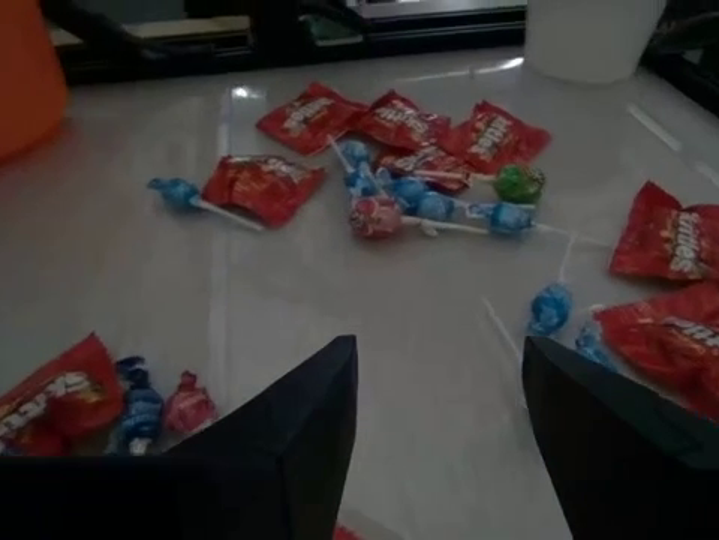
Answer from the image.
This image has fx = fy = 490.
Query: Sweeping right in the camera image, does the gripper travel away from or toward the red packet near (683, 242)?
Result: Toward.
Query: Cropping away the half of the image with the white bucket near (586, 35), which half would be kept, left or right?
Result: Left.
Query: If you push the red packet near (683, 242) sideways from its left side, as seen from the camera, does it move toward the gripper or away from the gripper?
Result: Away from the gripper.
